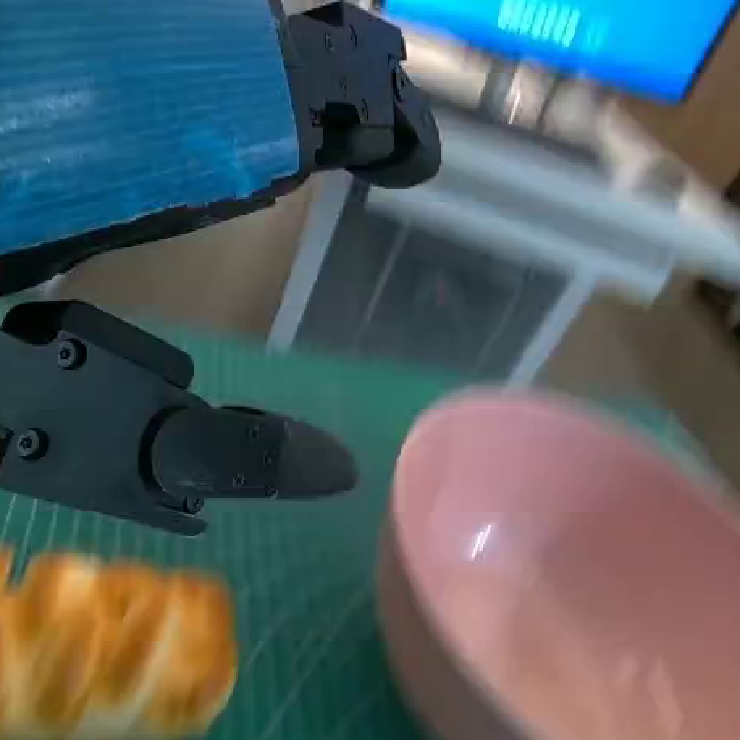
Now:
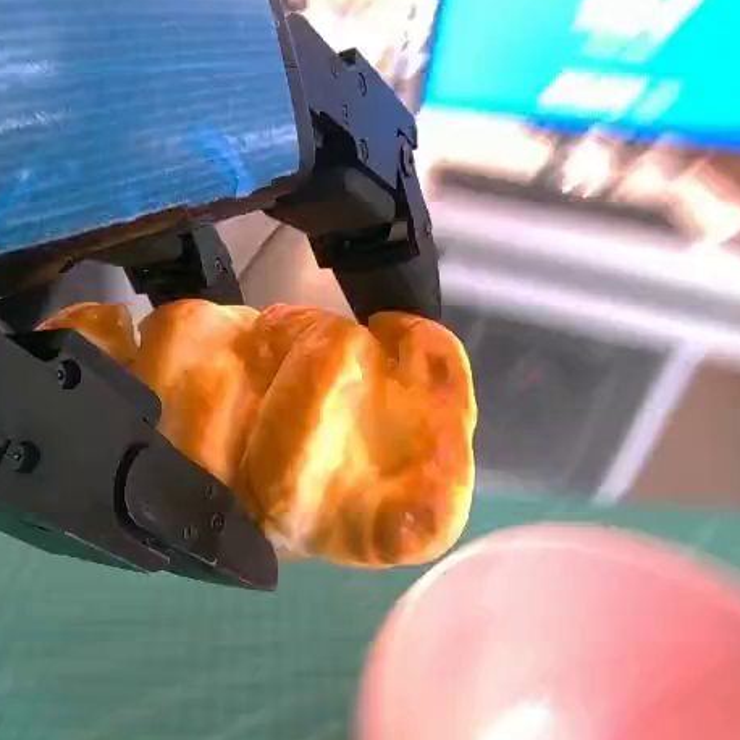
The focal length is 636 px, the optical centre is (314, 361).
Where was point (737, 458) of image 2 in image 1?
[605, 379]
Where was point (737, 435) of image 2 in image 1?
[607, 359]
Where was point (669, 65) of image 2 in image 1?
[608, 0]
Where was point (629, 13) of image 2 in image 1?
out of view
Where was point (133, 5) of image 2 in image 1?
on the gripper
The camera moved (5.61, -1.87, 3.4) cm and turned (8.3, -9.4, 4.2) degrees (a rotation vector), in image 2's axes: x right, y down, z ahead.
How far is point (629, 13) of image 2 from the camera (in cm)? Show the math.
Same point in image 1: out of view, so can't triangulate
Estimated depth ≈ 101.1 cm
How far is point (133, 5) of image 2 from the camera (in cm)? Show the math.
Same point in image 1: it moves with the camera, so can't triangulate
Estimated depth ≈ 6.1 cm
